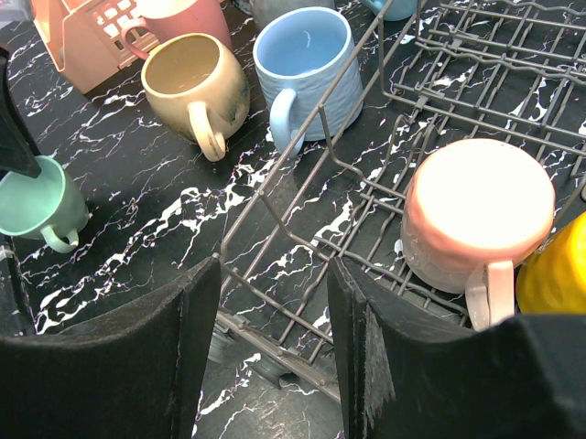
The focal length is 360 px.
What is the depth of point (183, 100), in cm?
32.9
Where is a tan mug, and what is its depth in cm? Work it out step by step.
Pixel: (216, 86)
Endpoints: (153, 51), (242, 123)
Size in the image = sqrt((242 - 153)^2 + (123 - 51)^2) = 114 px
Actual size ≈ 11.2 cm
Distance = focal length * actual size / size in the image = 360 * 11.2 / 114 = 35.4 cm
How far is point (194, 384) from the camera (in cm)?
11.3
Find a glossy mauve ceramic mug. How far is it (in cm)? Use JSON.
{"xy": [481, 200], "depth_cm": 20.8}
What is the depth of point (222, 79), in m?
0.335
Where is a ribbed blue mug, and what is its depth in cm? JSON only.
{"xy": [304, 48], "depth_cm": 36.4}
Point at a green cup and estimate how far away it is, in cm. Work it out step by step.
Pixel: (41, 208)
Endpoints: (31, 238), (56, 162)
Size in the image = sqrt((56 - 31)^2 + (238 - 162)^2) = 80 px
Actual size ≈ 8.1 cm
Distance = focal length * actual size / size in the image = 360 * 8.1 / 80 = 36.5 cm
